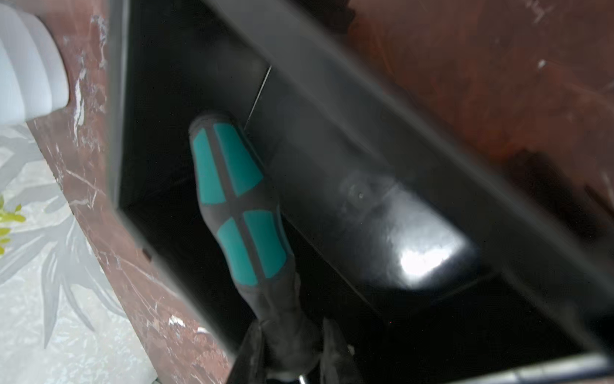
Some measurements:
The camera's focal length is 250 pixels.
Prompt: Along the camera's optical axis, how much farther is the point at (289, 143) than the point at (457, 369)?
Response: 3.8 centimetres.

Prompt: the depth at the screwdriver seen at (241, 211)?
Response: 7.9 centimetres.

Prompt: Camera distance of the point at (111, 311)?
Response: 52.7 centimetres.

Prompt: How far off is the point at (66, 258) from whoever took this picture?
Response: 47.6 centimetres.

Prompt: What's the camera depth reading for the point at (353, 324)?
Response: 15.4 centimetres.

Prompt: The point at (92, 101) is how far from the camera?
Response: 25.1 centimetres.

